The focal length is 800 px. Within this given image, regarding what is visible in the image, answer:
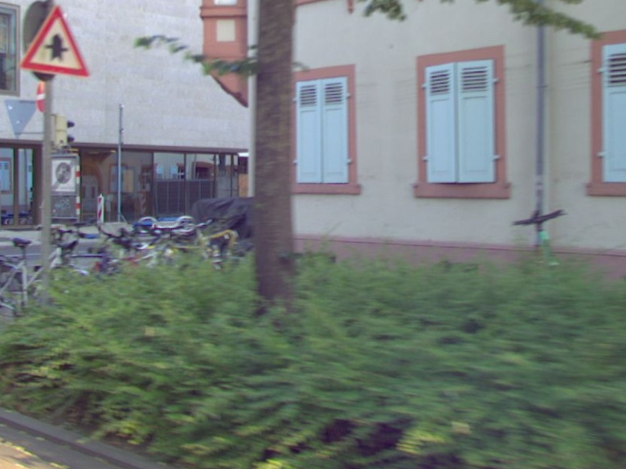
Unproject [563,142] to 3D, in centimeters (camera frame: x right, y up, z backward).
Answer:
(315, 113, -1008)

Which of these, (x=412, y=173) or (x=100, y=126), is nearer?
(x=412, y=173)

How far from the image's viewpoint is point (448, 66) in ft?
35.9

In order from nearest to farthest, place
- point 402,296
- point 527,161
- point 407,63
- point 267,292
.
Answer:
point 402,296 → point 267,292 → point 527,161 → point 407,63

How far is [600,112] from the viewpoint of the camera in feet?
31.9

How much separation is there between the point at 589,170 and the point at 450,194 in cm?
196

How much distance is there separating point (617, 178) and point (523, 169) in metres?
1.21

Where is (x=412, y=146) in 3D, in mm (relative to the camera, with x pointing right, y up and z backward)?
(1440, 1234, -11497)

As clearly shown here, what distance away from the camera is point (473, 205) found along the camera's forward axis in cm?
1094

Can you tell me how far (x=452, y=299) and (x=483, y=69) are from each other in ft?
17.5

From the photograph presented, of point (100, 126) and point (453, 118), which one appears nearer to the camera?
point (453, 118)

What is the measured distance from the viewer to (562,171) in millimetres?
10102

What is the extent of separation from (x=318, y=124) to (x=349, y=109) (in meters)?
0.60

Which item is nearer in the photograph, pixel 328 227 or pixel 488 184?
pixel 488 184

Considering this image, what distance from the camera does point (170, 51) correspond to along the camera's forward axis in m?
5.06

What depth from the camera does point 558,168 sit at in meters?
10.1

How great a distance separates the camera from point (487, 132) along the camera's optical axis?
421 inches

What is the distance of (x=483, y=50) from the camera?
10.7 metres

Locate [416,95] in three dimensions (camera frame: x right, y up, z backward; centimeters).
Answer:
(149, 194, -1140)

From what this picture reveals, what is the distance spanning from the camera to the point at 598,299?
4664 mm

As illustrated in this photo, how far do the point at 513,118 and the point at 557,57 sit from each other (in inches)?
36.7

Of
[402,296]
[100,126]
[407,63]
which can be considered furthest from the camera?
[100,126]

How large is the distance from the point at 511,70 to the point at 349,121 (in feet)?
8.90
